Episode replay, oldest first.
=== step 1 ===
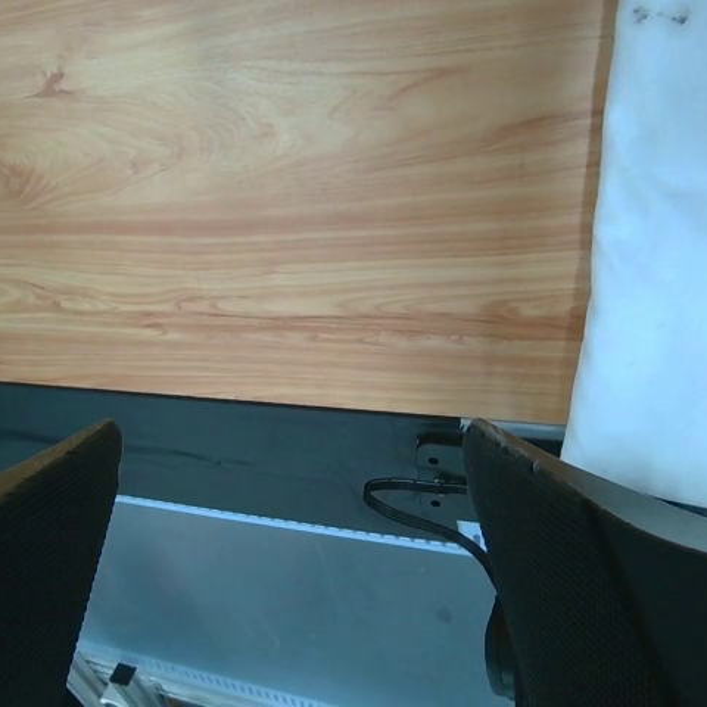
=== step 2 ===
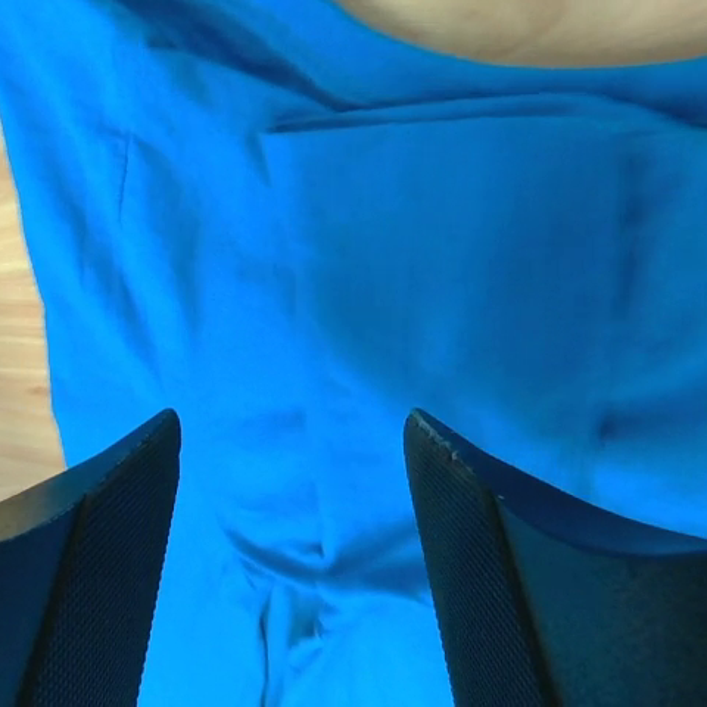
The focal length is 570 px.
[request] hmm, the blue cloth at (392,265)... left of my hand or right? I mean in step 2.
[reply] Right
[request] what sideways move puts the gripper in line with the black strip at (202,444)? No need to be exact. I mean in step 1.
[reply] 7 cm left
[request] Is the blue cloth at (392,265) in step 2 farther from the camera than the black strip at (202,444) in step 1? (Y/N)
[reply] N
